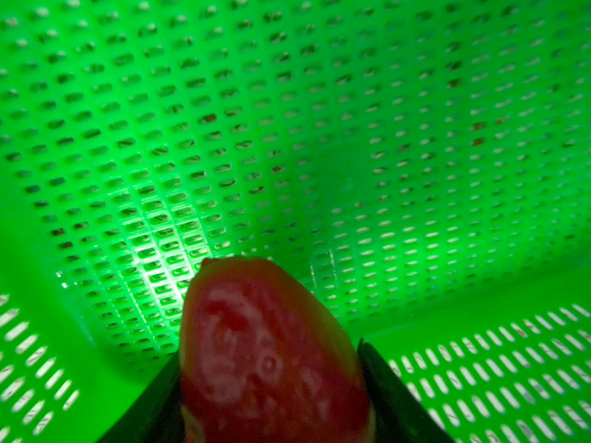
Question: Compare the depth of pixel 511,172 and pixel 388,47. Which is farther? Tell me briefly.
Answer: Of pixel 511,172 and pixel 388,47, the one with the larger depth is pixel 511,172.

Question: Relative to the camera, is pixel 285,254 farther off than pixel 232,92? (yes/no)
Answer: yes

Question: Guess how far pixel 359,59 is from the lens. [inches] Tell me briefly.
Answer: Pixel 359,59 sits 4.1 inches from the camera.

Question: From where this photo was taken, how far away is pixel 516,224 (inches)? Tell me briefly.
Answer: The range from the camera to pixel 516,224 is 5.7 inches.

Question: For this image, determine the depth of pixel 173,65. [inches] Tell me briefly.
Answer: The camera is separated from pixel 173,65 by 3.7 inches.

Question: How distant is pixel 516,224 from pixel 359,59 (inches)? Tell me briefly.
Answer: The Euclidean distance from pixel 359,59 to pixel 516,224 measures 4.7 inches.

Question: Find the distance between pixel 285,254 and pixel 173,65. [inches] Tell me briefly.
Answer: Straight-line distance, pixel 285,254 to pixel 173,65: 3.6 inches.

